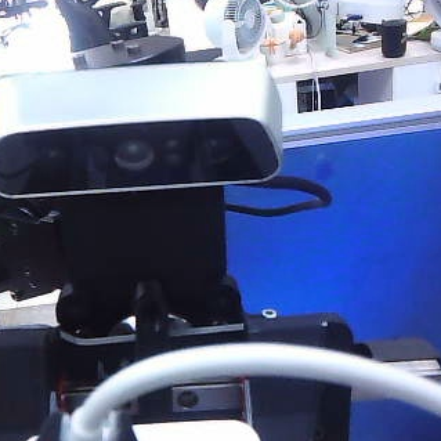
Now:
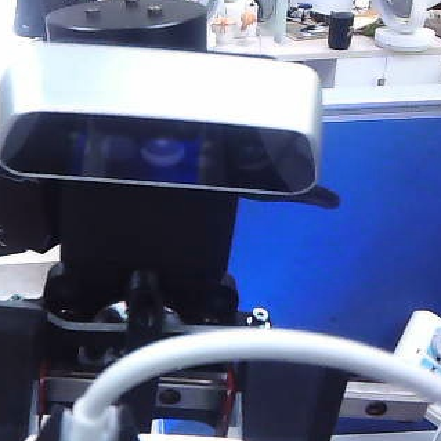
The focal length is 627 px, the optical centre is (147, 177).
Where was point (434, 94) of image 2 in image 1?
out of view
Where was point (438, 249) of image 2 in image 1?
out of view
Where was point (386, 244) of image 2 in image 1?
[440, 257]
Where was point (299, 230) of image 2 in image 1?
[345, 250]
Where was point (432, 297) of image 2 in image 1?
out of view
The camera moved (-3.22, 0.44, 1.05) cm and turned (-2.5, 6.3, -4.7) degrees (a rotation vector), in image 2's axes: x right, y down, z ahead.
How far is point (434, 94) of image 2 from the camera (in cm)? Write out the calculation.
In image 1: out of view, so can't triangulate
Estimated depth ≈ 59.1 cm
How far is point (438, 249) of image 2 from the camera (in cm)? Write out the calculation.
In image 1: out of view, so can't triangulate
Estimated depth ≈ 66.5 cm
